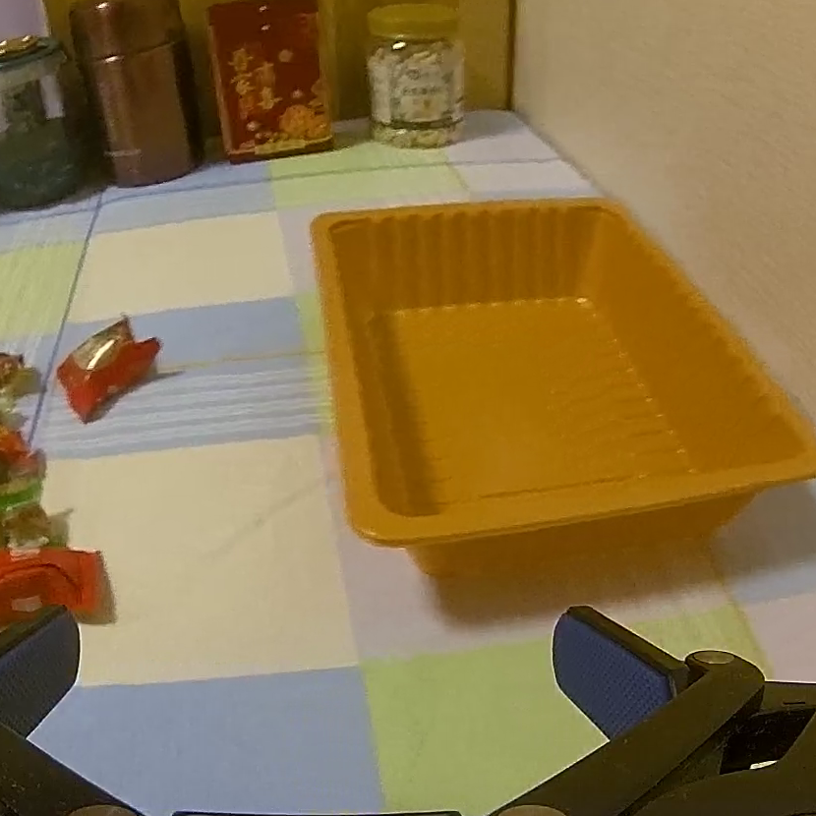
Measured lengthwise in real life, which is shorter, the orange tray at (x=539, y=391) or the red snack packet at (x=112, y=361)?
Answer: The red snack packet
I need the orange tray at (x=539, y=391) at the red snack packet at (x=112, y=361). Do I move it left or right in the picture?
Answer: Left
